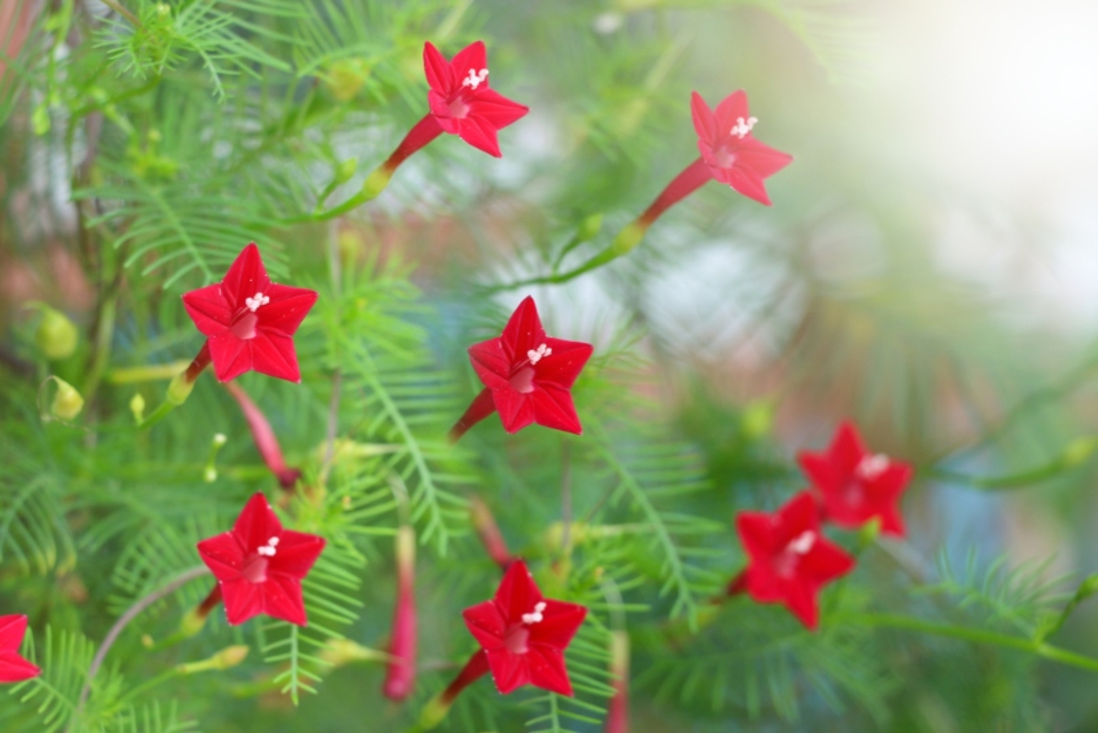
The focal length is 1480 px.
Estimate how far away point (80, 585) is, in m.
0.27
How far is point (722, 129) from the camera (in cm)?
22.3
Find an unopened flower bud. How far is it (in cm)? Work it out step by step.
Position in the image: (217, 660)
Endpoints: (180, 671), (247, 651)
Apparent size = sqrt((247 - 180)**2 + (671 - 651)**2) = 70 px
Real size ~ 1.1 cm
Distance = focal length * real size / apparent size = 1480 * 1.1 / 70 = 23.3 cm
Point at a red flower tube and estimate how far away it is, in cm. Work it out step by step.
Position in the image: (404, 621)
Endpoints: (398, 700), (408, 526)
Apparent size = sqrt((408 - 398)**2 + (700 - 526)**2) = 174 px
Real size ~ 3.0 cm
Distance = focal length * real size / apparent size = 1480 * 3.0 / 174 = 25.5 cm
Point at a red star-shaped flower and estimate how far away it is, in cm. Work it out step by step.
Position in the image: (526, 376)
Endpoints: (456, 438), (552, 338)
Apparent size = sqrt((552 - 456)**2 + (438 - 338)**2) = 139 px
Real size ~ 2.0 cm
Distance = focal length * real size / apparent size = 1480 * 2.0 / 139 = 21.3 cm
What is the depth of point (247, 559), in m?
0.21
